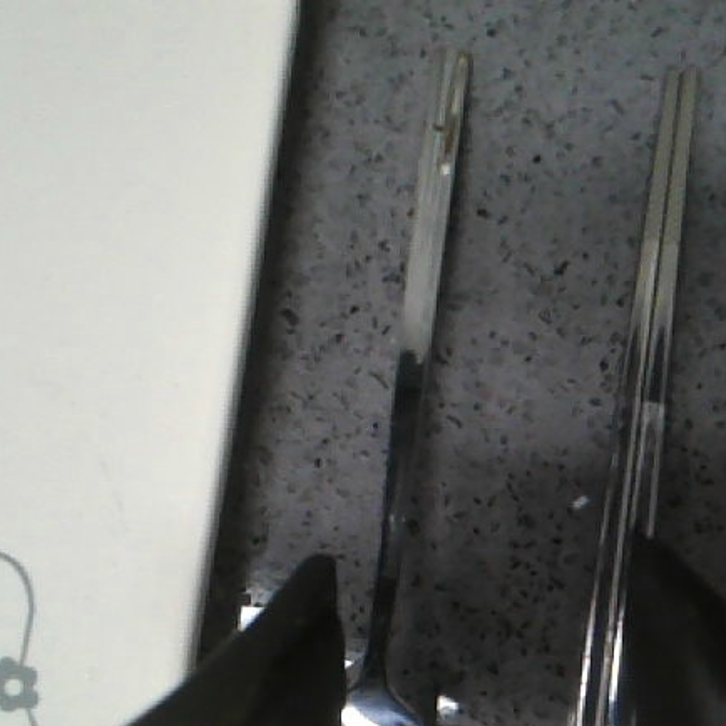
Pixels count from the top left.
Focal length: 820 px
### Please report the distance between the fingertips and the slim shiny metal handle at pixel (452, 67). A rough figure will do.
About 5 in.

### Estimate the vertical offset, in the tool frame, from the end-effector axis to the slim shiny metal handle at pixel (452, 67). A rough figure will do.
Up 3 in.

